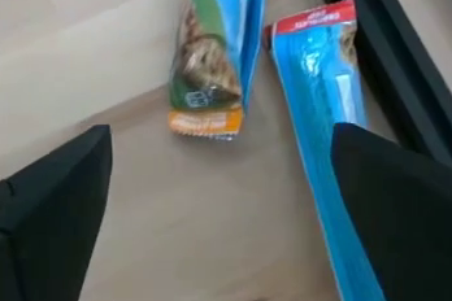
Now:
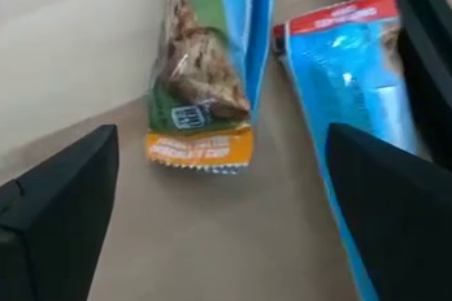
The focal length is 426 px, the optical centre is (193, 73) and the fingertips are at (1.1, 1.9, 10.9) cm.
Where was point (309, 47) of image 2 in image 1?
[289, 44]
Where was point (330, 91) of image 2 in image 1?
[303, 78]
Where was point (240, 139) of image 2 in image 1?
[234, 115]
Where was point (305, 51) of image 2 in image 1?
[286, 47]
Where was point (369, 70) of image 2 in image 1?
[329, 63]
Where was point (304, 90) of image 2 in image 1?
[284, 77]
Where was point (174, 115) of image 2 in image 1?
[188, 97]
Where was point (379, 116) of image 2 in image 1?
[336, 98]
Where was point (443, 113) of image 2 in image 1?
[392, 93]
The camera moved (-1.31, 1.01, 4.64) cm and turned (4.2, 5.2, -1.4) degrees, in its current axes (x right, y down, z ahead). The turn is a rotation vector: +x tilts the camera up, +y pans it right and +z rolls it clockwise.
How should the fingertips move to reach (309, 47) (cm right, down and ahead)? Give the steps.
Same point in image 1: (289, 44)
Lens distortion: small
Without the rotation = (289, 44) rotated by (-4.2, -5.2, 1.4) degrees = (249, 77)
Disparity in x = 249 − 309 = -60 px
Pixels from centre = 249 − 193 = 56 px
Depth = (focal length × move right − pixels from centre × move ahead) / disparity = (426 × (-1.31) − 56 × 4.64) / (-60) = (-558.06 − 259.84) / (-60) = -817.9 / (-60) = 13.6 cm
Right of the camera = (x − centre x) × depth / focal length = (309 − 193) × 13.6 / 426 = 3.7 cm
Down from the camera = (y − centre y) × depth / focal length = (47 − 73) × 13.6 / 426 = -0.8 cm
Offset = (right, down, depth) − fingertips = (3.7, -0.8, 13.6) − (1.1, 1.9, 10.9) = (2.6, -2.7, 2.7) cm
Between the fingers? no
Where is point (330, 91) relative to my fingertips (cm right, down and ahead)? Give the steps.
Same point in image 1: (303, 78)
Lens distortion: small
Without the rotation = (303, 78) rotated by (-4.2, -5.2, 1.4) degrees = (262, 111)
Disparity in x = 262 − 330 = -68 px
Pixels from centre = 262 − 193 = 69 px
Depth = (focal length × move right − pixels from centre × move ahead) / disparity = (426 × (-1.31) − 69 × 4.64) / (-68) = (-558.06 − 320.16) / (-68) = -878.22 / (-68) = 12.9 cm
Right of the camera = (x − centre x) × depth / focal length = (330 − 193) × 12.9 / 426 = 4.1 cm
Down from the camera = (y − centre y) × depth / focal length = (91 − 73) × 12.9 / 426 = 0.5 cm
Offset = (right, down, depth) − fingertips = (4.1, 0.5, 12.9) − (1.1, 1.9, 10.9) = (3.0, -1.4, 2.0) cm
Between the fingers? no
